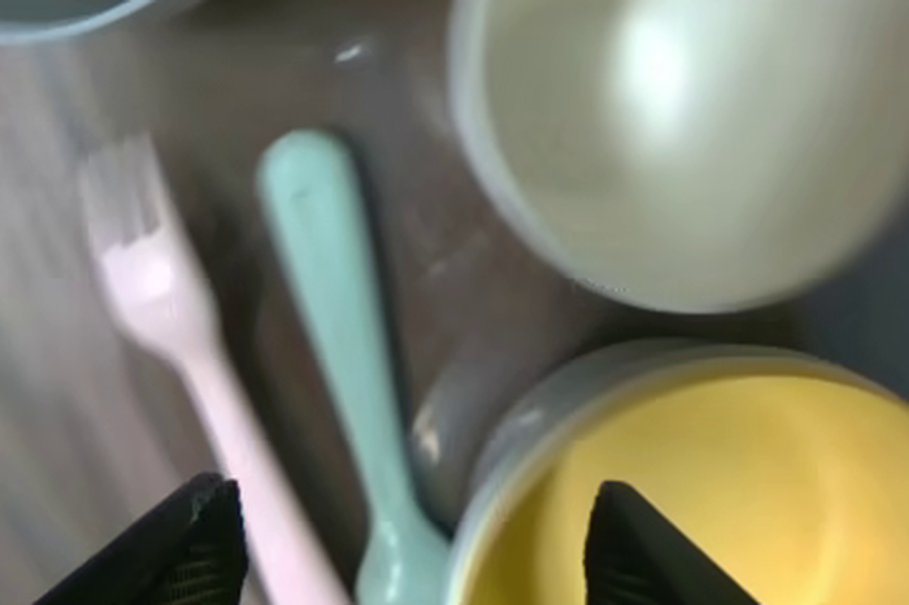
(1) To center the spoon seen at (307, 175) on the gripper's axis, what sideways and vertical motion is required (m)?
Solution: Left: 0.025 m and up: 0.002 m
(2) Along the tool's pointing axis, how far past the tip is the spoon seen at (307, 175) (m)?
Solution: 0.121 m
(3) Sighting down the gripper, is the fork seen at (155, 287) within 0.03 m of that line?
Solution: No
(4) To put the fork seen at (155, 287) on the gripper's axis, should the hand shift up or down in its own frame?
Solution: Down
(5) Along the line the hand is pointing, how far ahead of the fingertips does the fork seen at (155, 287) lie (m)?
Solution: 0.112 m
